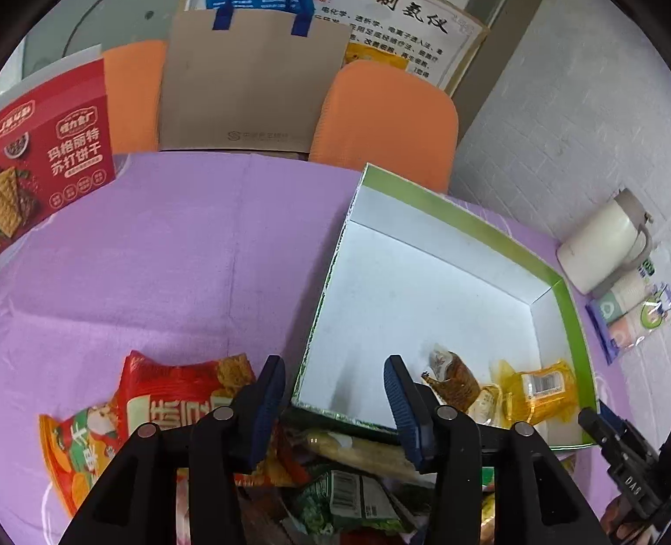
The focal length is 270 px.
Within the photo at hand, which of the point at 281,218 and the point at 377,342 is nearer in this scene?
the point at 377,342

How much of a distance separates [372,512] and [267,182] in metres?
0.298

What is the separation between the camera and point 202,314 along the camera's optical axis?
0.167m

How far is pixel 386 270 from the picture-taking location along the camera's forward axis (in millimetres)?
240

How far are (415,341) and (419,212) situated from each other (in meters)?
0.123

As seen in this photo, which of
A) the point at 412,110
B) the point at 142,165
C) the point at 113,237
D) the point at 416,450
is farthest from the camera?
the point at 412,110

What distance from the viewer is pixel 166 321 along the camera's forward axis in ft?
0.506

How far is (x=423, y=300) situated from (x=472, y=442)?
178mm

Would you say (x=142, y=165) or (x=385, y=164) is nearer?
(x=142, y=165)

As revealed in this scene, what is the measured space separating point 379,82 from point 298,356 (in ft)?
1.892

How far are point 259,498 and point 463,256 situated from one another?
0.909 feet

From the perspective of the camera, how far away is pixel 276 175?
291 millimetres

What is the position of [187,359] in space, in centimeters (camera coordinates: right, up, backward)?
(-9.3, -5.3, -14.5)

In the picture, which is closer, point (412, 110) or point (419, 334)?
point (419, 334)

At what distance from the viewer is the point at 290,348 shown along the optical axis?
0.565ft

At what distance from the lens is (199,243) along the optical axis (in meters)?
0.202

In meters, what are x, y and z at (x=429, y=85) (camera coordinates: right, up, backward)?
(0.223, 0.456, -0.506)

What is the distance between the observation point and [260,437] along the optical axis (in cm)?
7.0

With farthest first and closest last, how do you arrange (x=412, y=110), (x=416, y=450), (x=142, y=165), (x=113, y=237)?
(x=412, y=110) → (x=142, y=165) → (x=113, y=237) → (x=416, y=450)

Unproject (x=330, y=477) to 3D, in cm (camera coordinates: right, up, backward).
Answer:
(-0.2, -9.1, -9.5)

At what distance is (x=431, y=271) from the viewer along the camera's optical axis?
26.1cm

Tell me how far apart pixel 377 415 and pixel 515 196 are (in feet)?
2.704

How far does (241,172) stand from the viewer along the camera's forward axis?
0.278 meters
